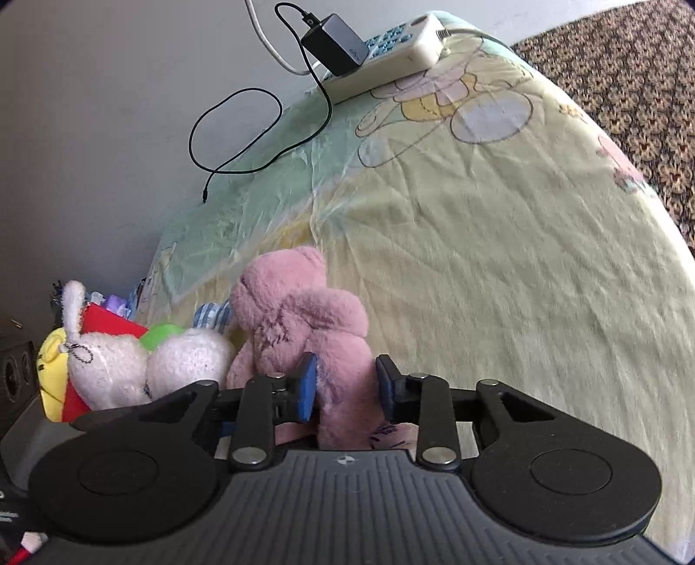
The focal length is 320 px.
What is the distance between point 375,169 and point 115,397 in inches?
10.55

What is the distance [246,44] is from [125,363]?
1.557 feet

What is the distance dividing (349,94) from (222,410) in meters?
0.36

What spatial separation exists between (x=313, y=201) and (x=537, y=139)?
197 millimetres

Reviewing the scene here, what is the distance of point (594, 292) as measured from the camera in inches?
4.33

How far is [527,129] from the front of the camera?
0.17 metres

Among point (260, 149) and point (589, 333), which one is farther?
point (260, 149)

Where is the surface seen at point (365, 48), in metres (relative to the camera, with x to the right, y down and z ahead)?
(0.021, -0.258, 0.290)

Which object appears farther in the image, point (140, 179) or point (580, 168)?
point (140, 179)

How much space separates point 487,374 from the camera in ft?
0.43

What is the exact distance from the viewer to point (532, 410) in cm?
6.8

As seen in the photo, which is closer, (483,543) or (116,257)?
(483,543)

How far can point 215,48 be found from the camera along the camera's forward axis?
1.262ft

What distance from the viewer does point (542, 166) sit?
5.91 inches

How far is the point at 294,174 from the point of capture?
0.34m

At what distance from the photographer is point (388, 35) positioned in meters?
0.29

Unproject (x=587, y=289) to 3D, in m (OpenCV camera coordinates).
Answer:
(0.105, 0.003, 0.113)

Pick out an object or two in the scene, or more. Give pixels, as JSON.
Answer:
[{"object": "dark patterned cover", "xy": [629, 65]}]
